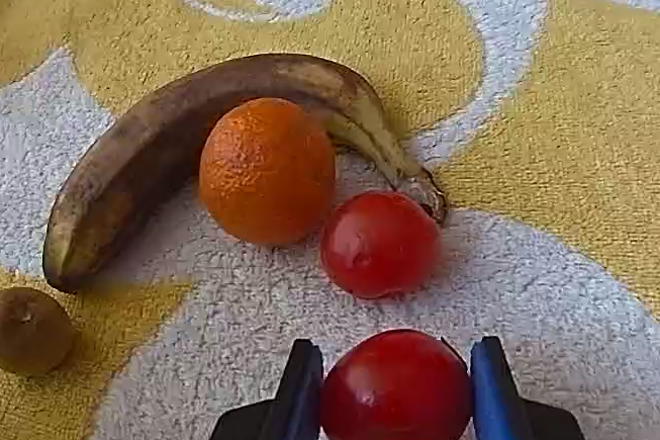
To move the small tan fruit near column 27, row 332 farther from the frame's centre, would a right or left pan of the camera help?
right

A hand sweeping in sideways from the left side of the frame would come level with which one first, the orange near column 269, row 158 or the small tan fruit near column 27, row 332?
the small tan fruit

